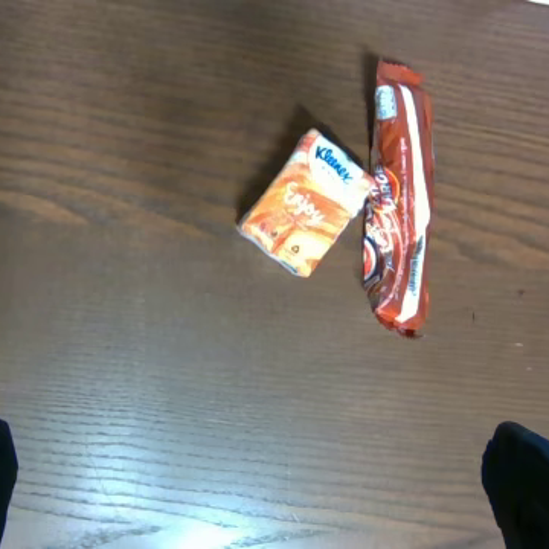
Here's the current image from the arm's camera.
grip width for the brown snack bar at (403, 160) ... 38 millimeters
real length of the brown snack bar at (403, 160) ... 167 millimeters
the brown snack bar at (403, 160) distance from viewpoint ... 303 millimeters
